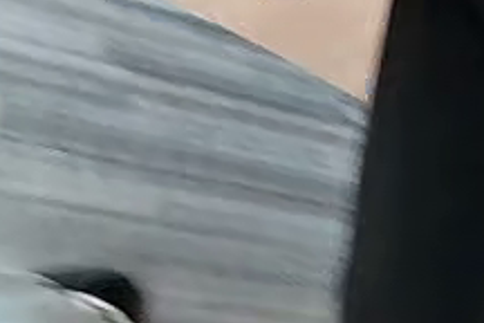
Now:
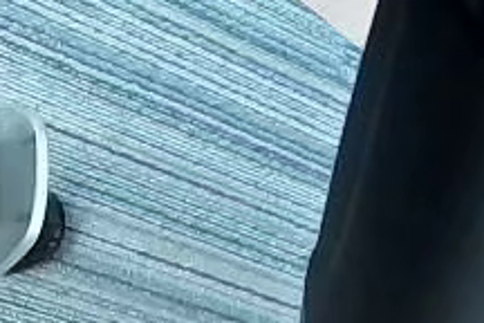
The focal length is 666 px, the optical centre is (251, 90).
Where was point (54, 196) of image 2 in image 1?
[124, 272]
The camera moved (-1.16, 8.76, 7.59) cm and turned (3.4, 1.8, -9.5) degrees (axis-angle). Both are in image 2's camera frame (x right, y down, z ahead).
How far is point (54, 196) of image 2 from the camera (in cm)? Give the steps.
In image 1: (124, 272)
Lens distortion: small
Corrected for the turn = (124, 272) rotated by (-3.4, -1.8, 9.5) degrees = (67, 291)
Parallax in y = 291 − 196 = 95 px
Pixels from centre = 291 − 90 = 201 px
Depth = (focal length × move down − pixels from centre × move ahead) ÷ parallax = (666 × 8.76 − 201 × 7.59) ÷ 95 = (5834.16 − 1525.59) ÷ 95 = 4308.57 ÷ 95 = 45.4 cm
